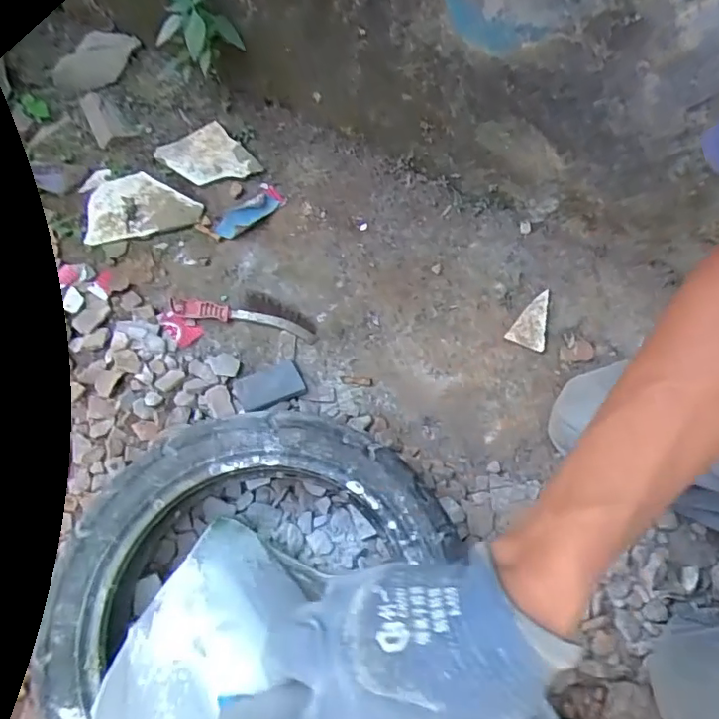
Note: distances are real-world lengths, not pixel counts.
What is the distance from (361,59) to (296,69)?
12.0cm

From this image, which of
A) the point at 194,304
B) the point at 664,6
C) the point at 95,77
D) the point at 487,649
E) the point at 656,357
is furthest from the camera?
the point at 95,77

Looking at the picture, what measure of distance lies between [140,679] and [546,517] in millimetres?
327

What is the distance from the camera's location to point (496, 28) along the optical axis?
65.8 cm

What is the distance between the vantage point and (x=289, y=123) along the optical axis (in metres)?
0.905

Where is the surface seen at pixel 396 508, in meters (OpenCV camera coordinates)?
(0.042, 0.170, 0.636)

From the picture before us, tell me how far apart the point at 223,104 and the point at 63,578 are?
749mm

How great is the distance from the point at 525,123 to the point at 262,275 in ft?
1.410

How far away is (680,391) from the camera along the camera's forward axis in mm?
292

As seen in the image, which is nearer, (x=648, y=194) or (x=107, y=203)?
(x=648, y=194)

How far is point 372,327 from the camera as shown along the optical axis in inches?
33.51

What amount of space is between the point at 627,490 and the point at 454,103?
0.642 meters

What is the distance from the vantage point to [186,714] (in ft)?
1.173

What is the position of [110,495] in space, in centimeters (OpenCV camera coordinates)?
(-26.9, 14.7, 60.0)

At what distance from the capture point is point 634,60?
617 millimetres

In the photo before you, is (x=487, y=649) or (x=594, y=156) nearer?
(x=487, y=649)

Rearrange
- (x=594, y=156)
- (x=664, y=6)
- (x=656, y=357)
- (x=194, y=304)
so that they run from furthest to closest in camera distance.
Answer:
1. (x=194, y=304)
2. (x=594, y=156)
3. (x=664, y=6)
4. (x=656, y=357)

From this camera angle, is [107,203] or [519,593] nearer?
[519,593]

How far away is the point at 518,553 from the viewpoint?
0.297 meters

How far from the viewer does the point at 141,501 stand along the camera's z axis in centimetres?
60.7

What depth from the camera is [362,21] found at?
717 mm

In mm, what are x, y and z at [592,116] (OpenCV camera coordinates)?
(289, -301, 689)
